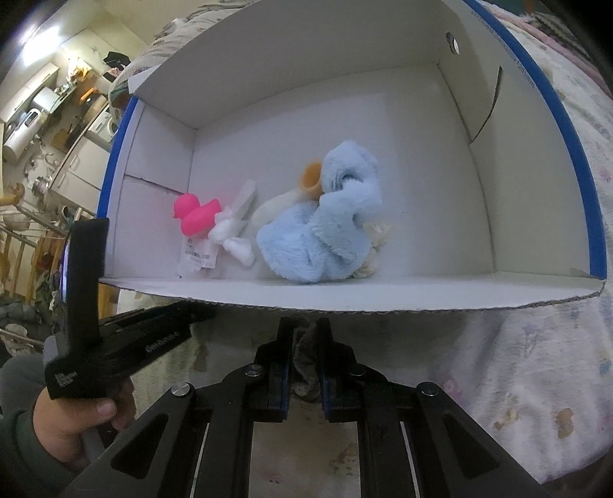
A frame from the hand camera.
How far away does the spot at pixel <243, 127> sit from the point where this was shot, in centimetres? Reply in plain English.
Looking through the camera, the spot at pixel <243, 127> is about 23.8 cm away.
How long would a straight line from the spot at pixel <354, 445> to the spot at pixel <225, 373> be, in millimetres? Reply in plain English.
The vector from the spot at pixel <354, 445> to the spot at pixel <225, 373> has a length of 127 mm.
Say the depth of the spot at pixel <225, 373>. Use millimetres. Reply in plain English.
In this image, the depth of the spot at pixel <225, 373> is roughly 191 mm.
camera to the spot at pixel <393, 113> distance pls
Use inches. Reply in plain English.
The estimated depth of the spot at pixel <393, 113> from the camera is 6.6 in.
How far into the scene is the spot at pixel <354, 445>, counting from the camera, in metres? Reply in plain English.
The spot at pixel <354, 445> sits 0.130 m from the camera.
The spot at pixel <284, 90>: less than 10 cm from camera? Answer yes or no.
No.
